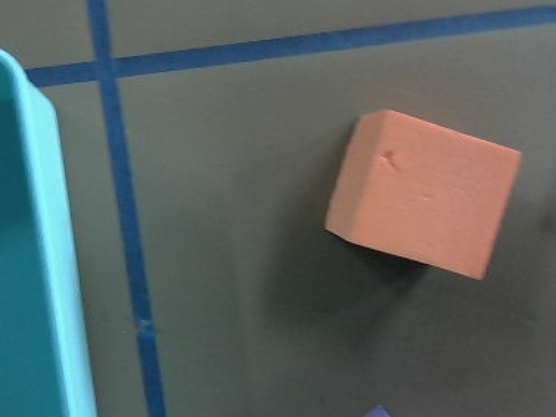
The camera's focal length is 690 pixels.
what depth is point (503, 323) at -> That's 37.6 centimeters.
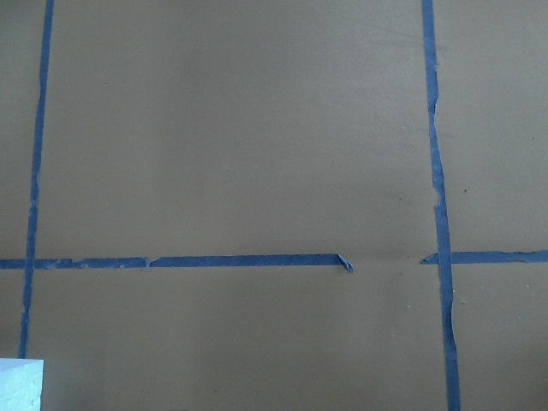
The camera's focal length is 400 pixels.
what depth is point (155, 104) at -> That's 40.1 centimeters.
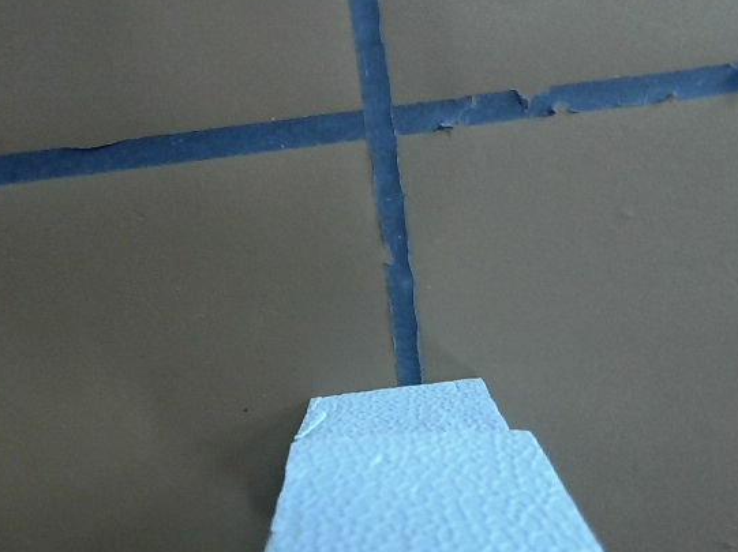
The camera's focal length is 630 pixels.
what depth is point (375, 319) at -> That's 21.9 centimeters.
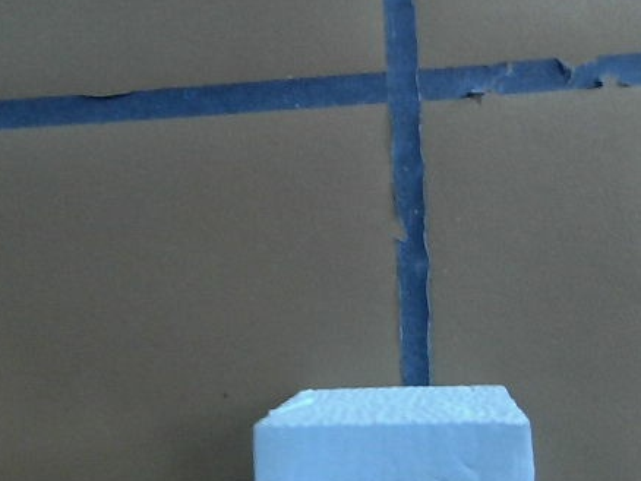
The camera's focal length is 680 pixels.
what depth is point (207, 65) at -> That's 21.6 centimeters.
